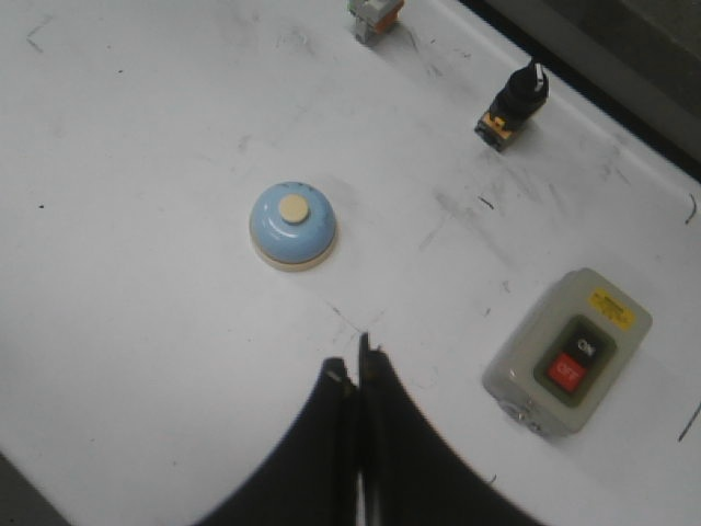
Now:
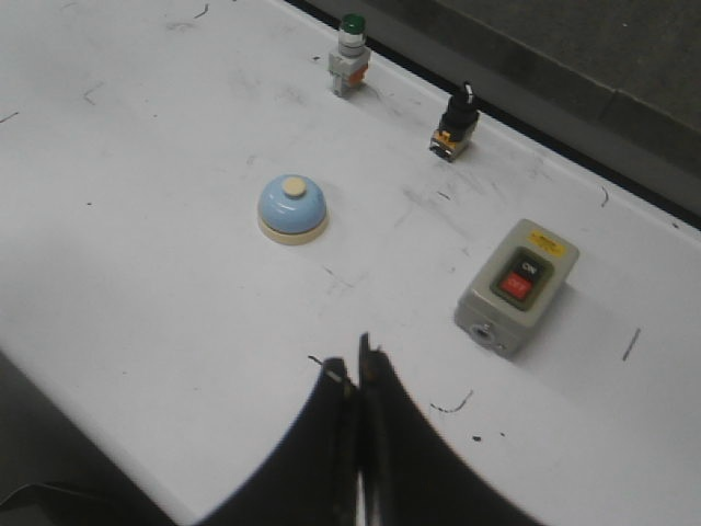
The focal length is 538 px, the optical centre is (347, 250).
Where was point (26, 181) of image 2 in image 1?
out of view
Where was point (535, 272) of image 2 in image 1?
[592, 353]
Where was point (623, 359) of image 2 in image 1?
[679, 441]
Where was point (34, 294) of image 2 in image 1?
out of view
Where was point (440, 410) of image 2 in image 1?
hidden
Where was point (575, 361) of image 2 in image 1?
[621, 440]
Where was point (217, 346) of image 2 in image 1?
[196, 412]
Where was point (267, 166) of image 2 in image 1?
[265, 152]
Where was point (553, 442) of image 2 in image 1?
out of view
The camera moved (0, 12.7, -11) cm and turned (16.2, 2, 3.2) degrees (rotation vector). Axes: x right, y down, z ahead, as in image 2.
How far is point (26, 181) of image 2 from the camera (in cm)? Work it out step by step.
Same point in image 1: out of view, so can't triangulate
Depth by eye ≈ 47.5 cm
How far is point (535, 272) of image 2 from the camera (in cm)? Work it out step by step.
Same point in image 1: (592, 353)
Lens distortion: small
With the camera's turn undone = (592, 353) rotated by (-16.2, -2, -3.2) degrees = (602, 506)
Disparity in y = 506 - 272 = 234 px
Pixels from centre = 506 - 250 = 256 px
Depth = (focal length * move down - pixels from centre * move ahead) / disparity = (538 * 12.7 - 256 * (-11)) / 234 = (6832.6 - (-2816)) / 234 = 9648.6 / 234 = 41.2 cm
